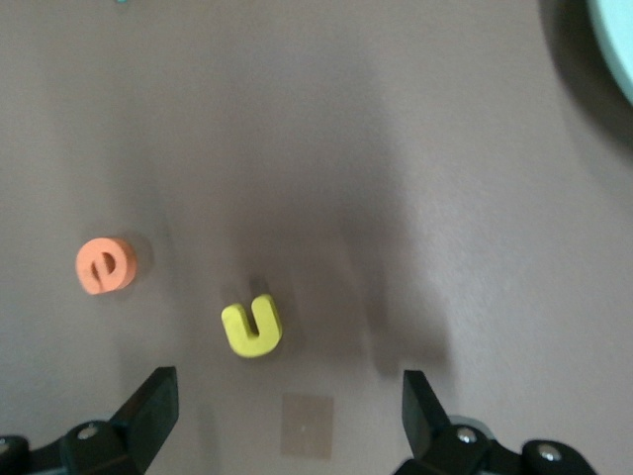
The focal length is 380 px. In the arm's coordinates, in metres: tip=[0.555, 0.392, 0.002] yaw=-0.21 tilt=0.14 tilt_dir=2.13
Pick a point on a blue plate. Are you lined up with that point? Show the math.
Blue plate: pixel (609, 24)
Going straight down, the gripper lands at: (297, 369)
Offset right in the image ~ 0.123 m
Offset up in the image ~ 0.139 m
Image right, in the arm's axes = (cos(yaw), sin(yaw)) = (cos(-0.21), sin(-0.21)) = (0.978, -0.208)
Image up, in the arm's axes = (-sin(yaw), cos(yaw)) = (0.208, 0.978)
Move = offset right * image right + offset up * image up = 0.123 * (0.978, -0.208) + 0.139 * (0.208, 0.978) = (0.149, 0.110) m
Target = tip + move = (0.555, 0.392) + (0.149, 0.110) = (0.704, 0.502) m
Length of the move = sqrt(0.149**2 + 0.110**2) = 0.185 m
Lined up (within 0.02 m)? 0.185 >= 0.02, so no
